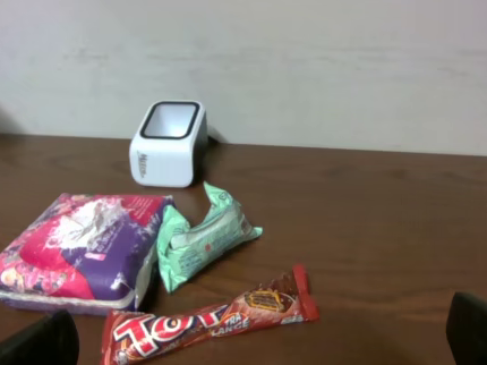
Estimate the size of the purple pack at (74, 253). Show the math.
True size ≈ 12.6 cm
Edges: (4, 251), (156, 256)
Apparent size = √((156 - 4)² + (256 - 251)²) = 152 px
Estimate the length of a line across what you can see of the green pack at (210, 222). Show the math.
True size ≈ 8.9 cm
Edges: (158, 255), (239, 204)
Apparent size = √((239 - 158)² + (255 - 204)²) = 96 px
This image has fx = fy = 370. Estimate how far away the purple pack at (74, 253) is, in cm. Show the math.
Depth = focal length × true size / apparent size = 370 × 12.6 / 152 = 30.7 cm
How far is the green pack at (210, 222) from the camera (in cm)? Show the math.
Depth = focal length × true size / apparent size = 370 × 8.9 / 96 = 34.3 cm
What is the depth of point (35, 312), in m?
0.32
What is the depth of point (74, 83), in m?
0.62
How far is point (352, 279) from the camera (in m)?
0.34
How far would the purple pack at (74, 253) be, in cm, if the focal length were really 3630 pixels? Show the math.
Depth = focal length × true size / apparent size = 3630 × 12.6 / 152 = 300.9 cm
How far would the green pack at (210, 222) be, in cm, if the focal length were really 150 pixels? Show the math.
Depth = focal length × true size / apparent size = 150 × 8.9 / 96 = 13.9 cm
